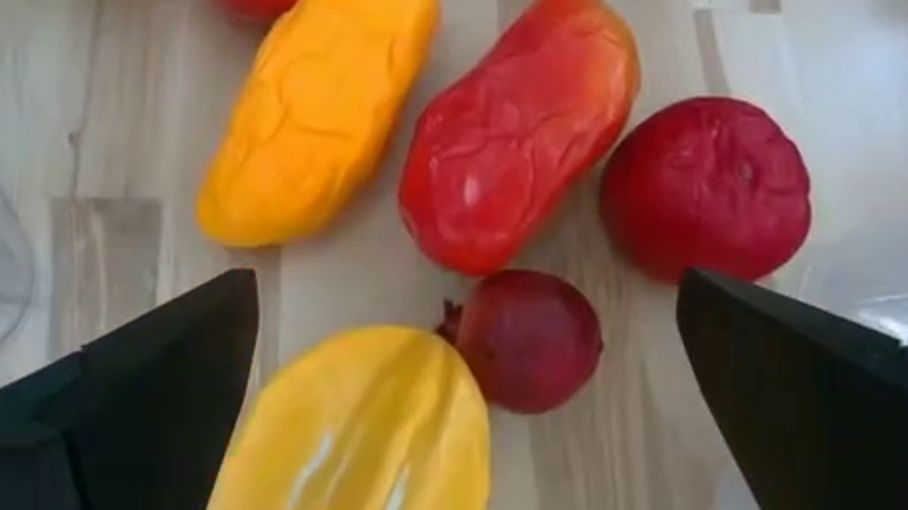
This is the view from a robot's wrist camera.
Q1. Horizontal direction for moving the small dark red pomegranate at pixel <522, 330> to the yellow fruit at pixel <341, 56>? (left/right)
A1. left

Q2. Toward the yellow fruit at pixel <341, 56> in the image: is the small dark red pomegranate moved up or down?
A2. up

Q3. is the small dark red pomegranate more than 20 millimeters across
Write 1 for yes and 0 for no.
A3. 1

